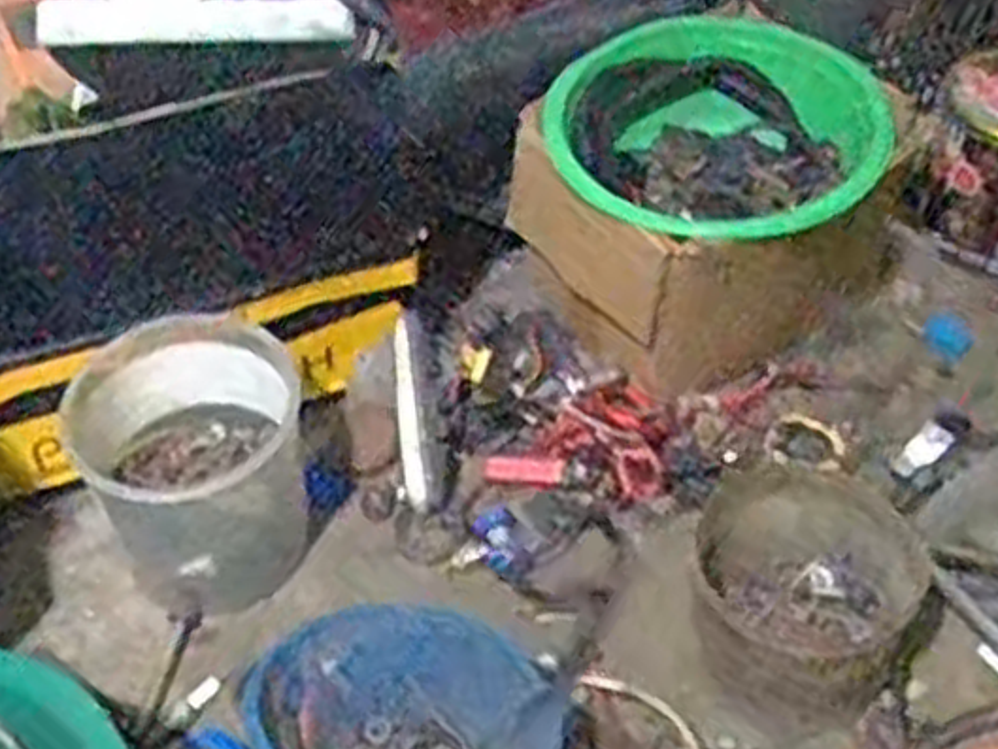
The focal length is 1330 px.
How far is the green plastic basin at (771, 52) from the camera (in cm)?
111.0
